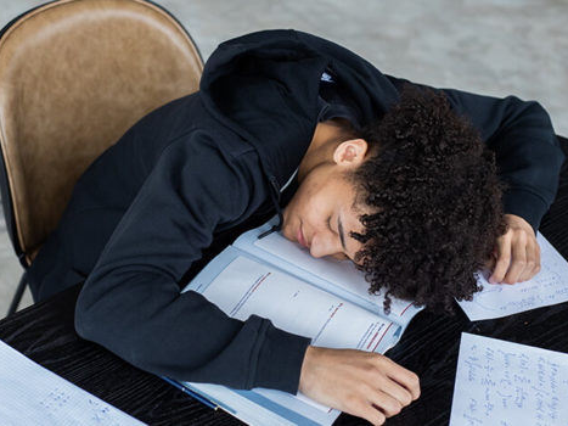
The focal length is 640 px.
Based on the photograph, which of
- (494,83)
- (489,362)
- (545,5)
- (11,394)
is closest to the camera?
(11,394)

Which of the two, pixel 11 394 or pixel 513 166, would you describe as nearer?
pixel 11 394

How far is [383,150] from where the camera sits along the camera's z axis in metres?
0.93

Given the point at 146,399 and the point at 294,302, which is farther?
the point at 294,302

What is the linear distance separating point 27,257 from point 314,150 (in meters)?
0.62

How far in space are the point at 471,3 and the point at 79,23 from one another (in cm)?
339

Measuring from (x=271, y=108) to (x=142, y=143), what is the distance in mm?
273

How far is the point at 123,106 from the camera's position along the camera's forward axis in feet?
4.31

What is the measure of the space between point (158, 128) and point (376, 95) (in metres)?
0.37

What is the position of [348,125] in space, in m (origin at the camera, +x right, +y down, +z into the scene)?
(0.11, -0.15, 1.11)

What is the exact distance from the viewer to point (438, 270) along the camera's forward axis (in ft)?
2.86

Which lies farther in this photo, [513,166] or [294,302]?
[513,166]

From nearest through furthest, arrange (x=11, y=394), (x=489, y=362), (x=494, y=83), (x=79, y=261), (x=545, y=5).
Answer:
1. (x=11, y=394)
2. (x=489, y=362)
3. (x=79, y=261)
4. (x=494, y=83)
5. (x=545, y=5)

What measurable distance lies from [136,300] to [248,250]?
0.24 meters

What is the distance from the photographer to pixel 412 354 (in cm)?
87

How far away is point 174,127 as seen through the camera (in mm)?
1014

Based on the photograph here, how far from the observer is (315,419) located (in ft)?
2.48

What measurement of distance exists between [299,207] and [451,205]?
0.81 feet

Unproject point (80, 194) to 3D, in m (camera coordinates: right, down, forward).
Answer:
(-0.38, -0.04, 1.19)

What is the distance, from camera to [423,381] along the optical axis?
2.74 feet

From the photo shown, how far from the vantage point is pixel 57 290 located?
115 cm

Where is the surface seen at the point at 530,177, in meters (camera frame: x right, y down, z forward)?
(0.44, -0.06, 1.18)

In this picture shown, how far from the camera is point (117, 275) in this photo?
823mm
